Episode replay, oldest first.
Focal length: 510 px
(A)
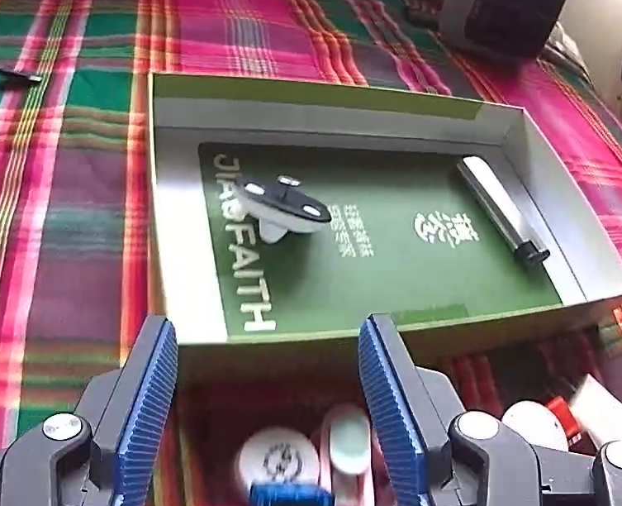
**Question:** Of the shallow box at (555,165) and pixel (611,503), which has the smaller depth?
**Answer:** Pixel (611,503) is the nearer one.

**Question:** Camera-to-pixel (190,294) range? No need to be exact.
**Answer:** Approximately 200 millimeters.

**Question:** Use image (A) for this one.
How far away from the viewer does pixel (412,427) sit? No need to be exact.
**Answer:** 84 millimeters.

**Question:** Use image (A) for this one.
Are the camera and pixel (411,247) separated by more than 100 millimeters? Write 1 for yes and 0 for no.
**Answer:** 1

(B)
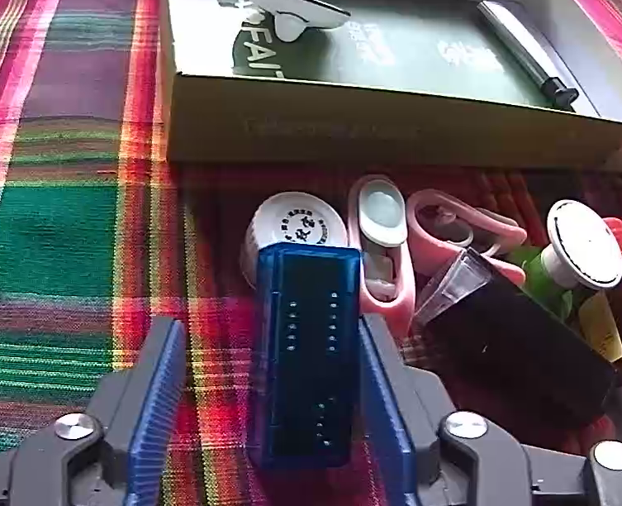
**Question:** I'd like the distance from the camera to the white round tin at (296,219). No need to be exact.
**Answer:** I'd estimate 137 millimeters.

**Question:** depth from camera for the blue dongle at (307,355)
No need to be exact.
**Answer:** It's roughly 114 millimeters from the lens.

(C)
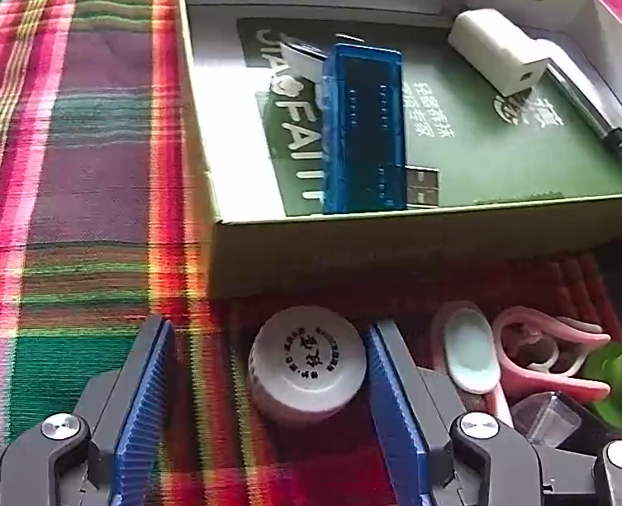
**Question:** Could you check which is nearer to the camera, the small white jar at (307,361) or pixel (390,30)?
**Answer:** The small white jar at (307,361).

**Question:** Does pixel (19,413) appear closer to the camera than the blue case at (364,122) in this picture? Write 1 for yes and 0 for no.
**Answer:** 1

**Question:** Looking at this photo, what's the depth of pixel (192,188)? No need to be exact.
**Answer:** Maybe 152 millimeters.

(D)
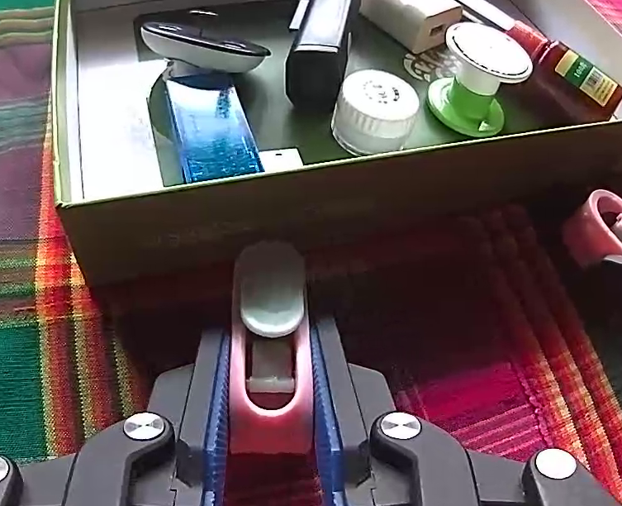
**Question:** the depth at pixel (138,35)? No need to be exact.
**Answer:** About 191 millimeters from the camera.

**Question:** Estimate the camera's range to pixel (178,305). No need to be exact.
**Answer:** Pixel (178,305) sits about 133 millimeters away.

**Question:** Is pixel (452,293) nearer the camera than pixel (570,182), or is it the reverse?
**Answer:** Pixel (452,293) is closest.

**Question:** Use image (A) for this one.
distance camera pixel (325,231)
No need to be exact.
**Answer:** I'd estimate 243 millimeters.

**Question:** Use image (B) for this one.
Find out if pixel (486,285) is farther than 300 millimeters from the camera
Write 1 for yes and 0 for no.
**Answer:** 0

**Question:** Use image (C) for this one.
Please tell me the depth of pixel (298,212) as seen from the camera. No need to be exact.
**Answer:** 155 millimeters or so.

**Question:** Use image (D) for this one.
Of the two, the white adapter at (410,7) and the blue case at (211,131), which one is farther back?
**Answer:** The farther one is the white adapter.

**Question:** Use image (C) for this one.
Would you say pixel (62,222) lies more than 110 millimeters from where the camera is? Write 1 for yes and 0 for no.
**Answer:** 1

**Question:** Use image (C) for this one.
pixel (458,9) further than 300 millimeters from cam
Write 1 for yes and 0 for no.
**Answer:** 0

